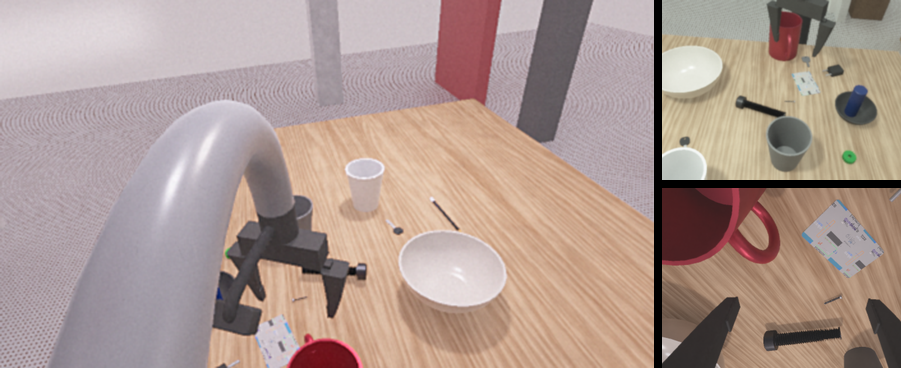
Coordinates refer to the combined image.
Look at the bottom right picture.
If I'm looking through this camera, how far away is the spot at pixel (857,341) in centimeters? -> 31.9 centimetres.
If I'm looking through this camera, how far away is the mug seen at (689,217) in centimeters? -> 16.5 centimetres.
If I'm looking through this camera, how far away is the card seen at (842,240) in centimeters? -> 21.4 centimetres.
